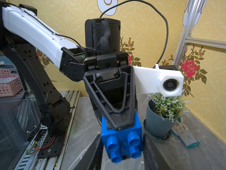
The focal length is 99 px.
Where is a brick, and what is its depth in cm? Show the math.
Location: (121, 140)
Endpoints: (102, 141), (142, 134)
Size in pixels = √((142 - 102)² + (141 - 134)²) = 41 px
Actual size ≈ 3.3 cm
Depth = focal length × actual size / size in pixels = 99 × 3.3 / 41 = 8.0 cm
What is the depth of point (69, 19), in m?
0.55
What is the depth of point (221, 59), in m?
0.53
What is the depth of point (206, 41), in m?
0.58
